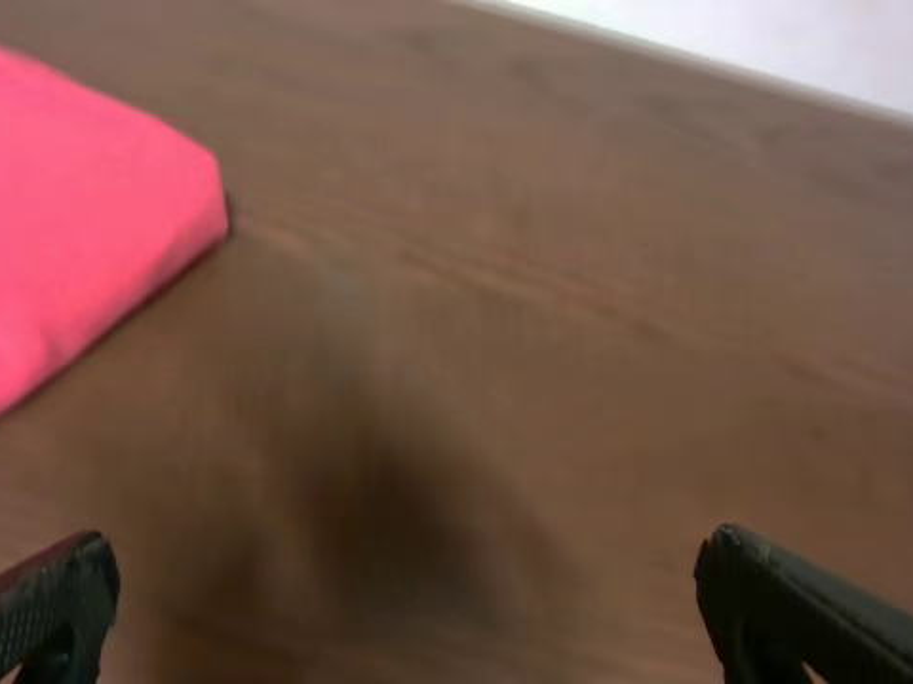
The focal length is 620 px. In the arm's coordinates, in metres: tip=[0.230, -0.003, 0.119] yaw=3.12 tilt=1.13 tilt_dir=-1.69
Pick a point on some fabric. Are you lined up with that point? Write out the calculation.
Fabric: at (10, 202)
Where the gripper would land if lowered vertically: below the image
Error right in the image: about -0.132 m
Error up in the image: about 0.145 m
Image right, in the arm's axes = (cos(yaw), sin(yaw)) = (cos(3.12), sin(3.12)) = (-1.000, 0.022)
Image up, in the arm's axes = (-sin(yaw), cos(yaw)) = (-0.022, -1.000)
Move = error right * image right + error up * image up = -0.132 * (-1.000, 0.022) + 0.145 * (-0.022, -1.000) = (0.129, -0.148) m
Goal = tip + move = (0.230, -0.003) + (0.129, -0.148) = (0.359, -0.151) m
Length of the move = sqrt(0.129^2 + (-0.148)^2) = 0.196 m
Lined up (within 0.02 m)? 0.196 >= 0.02, so no
